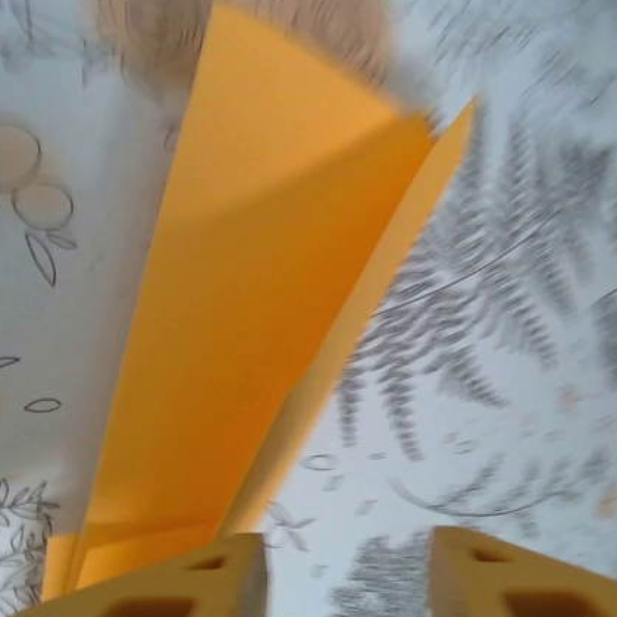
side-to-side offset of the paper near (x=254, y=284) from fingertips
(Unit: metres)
Around 0.021 m left.
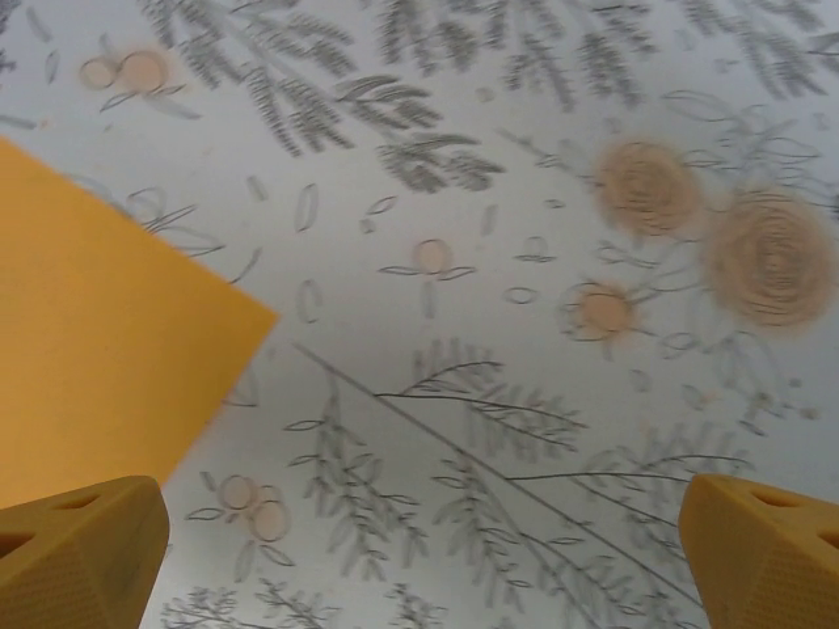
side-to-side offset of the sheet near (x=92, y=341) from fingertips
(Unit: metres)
Around 0.081 m left.
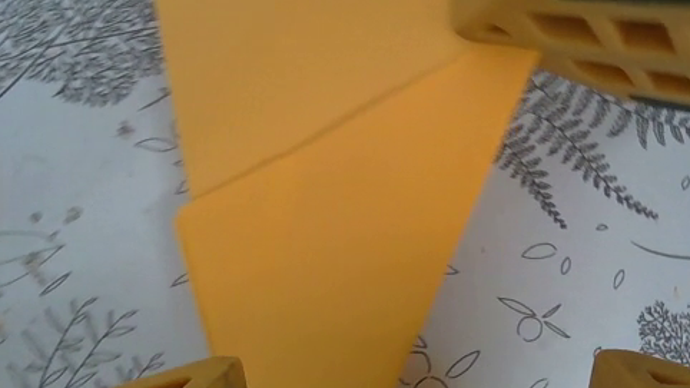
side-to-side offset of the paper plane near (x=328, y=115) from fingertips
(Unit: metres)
Around 0.019 m left.
